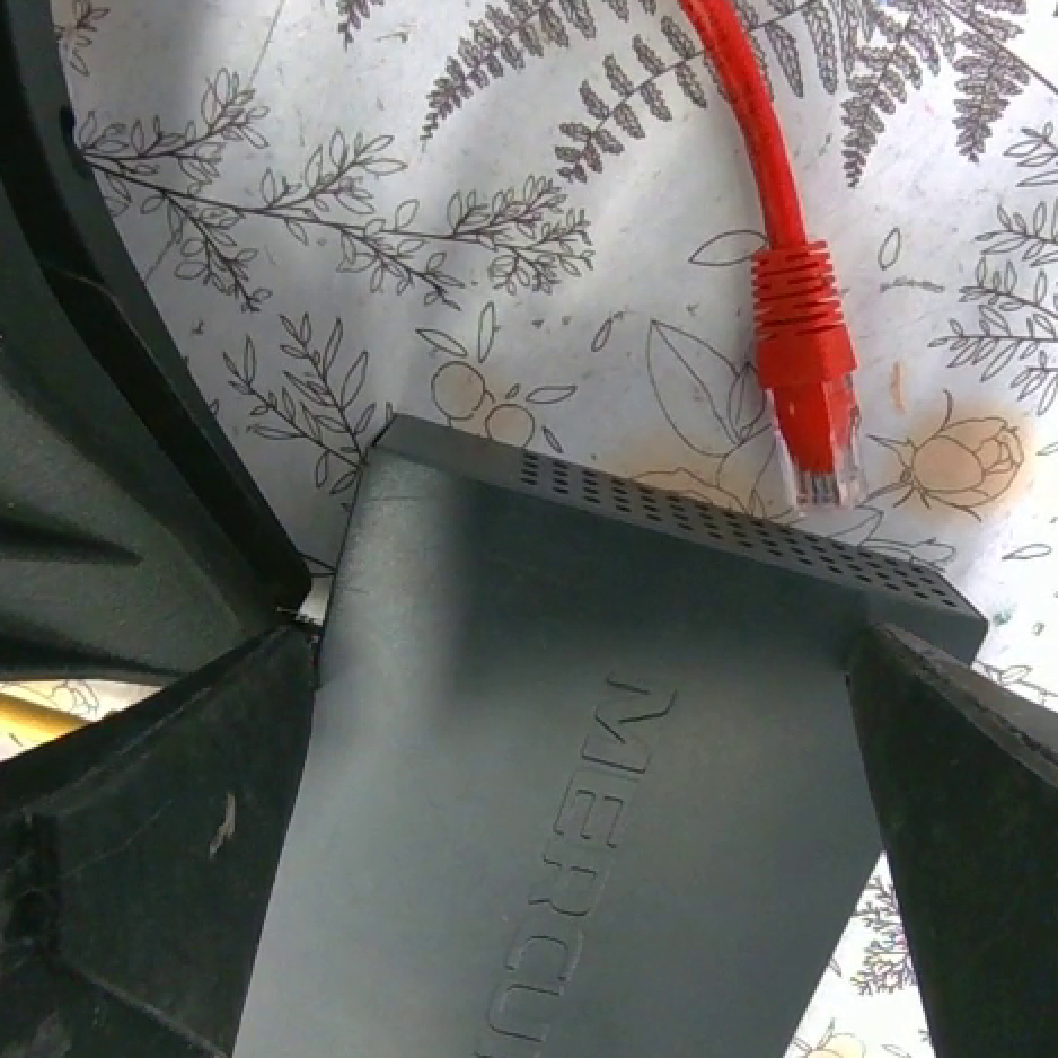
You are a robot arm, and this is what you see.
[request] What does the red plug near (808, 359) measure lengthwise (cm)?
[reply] That's around 4.1 cm.
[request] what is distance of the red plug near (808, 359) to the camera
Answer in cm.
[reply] Roughly 15.2 cm.
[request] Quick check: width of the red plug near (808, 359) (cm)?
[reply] The red plug near (808, 359): about 1.4 cm.
